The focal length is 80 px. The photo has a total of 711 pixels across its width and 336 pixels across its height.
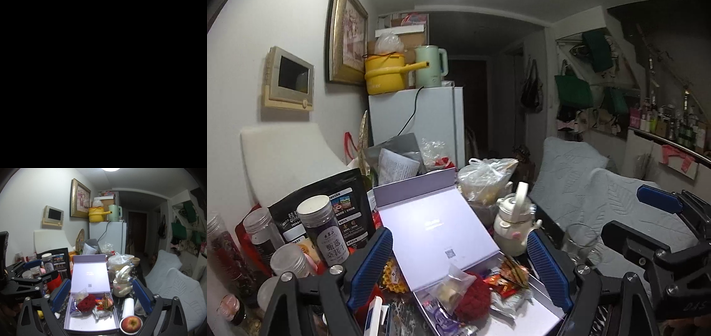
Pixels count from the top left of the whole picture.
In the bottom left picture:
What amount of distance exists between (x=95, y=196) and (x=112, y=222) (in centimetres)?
84.4

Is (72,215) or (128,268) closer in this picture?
(128,268)

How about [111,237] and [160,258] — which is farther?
[111,237]

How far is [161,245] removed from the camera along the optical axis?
5.788 ft

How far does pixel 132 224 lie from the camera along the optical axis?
3346 millimetres

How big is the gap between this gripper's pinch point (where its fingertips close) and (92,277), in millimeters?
357

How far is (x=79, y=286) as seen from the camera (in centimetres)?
42.2

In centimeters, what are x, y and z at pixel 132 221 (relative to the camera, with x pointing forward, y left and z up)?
(330.1, -144.1, 161.7)

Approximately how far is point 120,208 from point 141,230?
286.9cm

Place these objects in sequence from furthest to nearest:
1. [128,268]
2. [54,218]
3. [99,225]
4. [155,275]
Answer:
[99,225] > [155,275] > [54,218] > [128,268]

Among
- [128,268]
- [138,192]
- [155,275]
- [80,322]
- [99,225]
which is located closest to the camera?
[80,322]

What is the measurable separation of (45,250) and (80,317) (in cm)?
50.3

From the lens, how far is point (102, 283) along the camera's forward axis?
445 mm

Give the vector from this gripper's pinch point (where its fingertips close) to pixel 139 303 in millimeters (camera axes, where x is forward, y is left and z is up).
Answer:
(149, -165, -172)

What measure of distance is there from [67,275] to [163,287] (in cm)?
65.6

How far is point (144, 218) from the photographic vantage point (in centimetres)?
304.3

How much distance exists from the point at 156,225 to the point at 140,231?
1014 millimetres

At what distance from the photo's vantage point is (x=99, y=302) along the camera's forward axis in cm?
33.4

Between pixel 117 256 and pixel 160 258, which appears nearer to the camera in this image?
pixel 117 256

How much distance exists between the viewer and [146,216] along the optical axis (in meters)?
2.985

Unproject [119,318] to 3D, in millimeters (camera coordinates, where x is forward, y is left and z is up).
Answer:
(298, -89, -305)

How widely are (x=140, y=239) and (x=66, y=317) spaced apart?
154.21 inches

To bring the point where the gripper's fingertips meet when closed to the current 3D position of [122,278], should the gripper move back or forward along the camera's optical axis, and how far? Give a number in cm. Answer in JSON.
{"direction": "forward", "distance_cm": 25.7}

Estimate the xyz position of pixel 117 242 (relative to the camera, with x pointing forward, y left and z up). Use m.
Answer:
(1.048, -0.209, 0.188)

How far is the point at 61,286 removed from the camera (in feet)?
0.296

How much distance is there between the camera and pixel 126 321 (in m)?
0.218

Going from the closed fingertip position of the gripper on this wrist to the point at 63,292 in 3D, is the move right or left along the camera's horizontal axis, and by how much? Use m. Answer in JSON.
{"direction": "left", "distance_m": 0.052}
